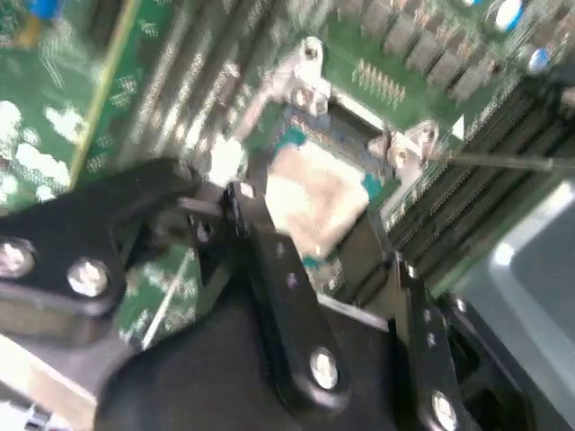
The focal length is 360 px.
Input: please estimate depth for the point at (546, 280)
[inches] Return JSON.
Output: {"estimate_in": 5.6}
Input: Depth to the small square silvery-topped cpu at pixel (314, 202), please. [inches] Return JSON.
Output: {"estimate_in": 5.7}
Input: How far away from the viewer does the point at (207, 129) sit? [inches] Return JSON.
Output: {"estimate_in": 5.7}
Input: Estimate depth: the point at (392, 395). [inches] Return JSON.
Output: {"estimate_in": 2.9}
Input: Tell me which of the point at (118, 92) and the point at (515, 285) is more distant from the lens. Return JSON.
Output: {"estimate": "point at (515, 285)"}
